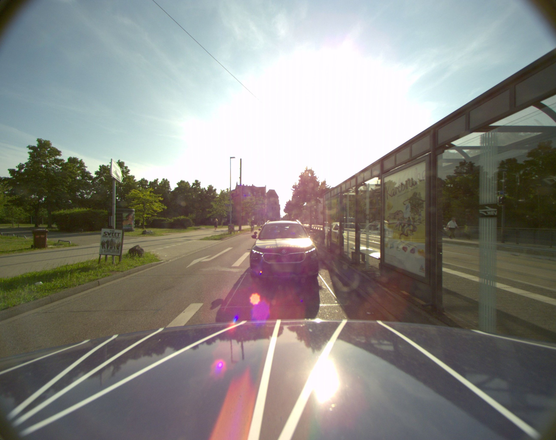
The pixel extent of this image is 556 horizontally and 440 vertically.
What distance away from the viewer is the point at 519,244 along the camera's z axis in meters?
11.3

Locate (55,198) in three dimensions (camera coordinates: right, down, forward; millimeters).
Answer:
(-33690, -3573, 29426)

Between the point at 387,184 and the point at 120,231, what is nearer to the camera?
the point at 387,184

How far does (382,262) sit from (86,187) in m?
47.6

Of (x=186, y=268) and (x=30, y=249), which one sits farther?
(x=30, y=249)

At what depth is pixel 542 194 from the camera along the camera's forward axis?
17.8m

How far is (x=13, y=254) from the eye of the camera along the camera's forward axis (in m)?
8.48

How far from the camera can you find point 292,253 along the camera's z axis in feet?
14.9

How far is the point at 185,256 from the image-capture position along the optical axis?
31.7 ft

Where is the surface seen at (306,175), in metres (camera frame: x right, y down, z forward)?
(2.39, -4.00, 16.81)

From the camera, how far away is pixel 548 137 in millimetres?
2561

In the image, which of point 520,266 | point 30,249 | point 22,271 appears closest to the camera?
point 22,271

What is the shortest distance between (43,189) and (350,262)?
42122mm

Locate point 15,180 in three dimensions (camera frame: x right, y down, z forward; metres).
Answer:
(-39.03, -6.16, 28.94)

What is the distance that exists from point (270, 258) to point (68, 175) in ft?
151

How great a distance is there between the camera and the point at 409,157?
3137 mm

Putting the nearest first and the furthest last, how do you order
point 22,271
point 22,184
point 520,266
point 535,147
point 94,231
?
point 535,147 < point 22,271 < point 520,266 < point 94,231 < point 22,184

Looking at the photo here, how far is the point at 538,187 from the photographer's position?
58.7 feet

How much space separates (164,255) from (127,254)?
1615 millimetres

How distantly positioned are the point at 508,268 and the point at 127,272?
527 inches

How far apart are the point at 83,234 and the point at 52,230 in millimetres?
11082

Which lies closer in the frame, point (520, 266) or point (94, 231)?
point (520, 266)

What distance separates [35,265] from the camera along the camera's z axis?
22.0 ft
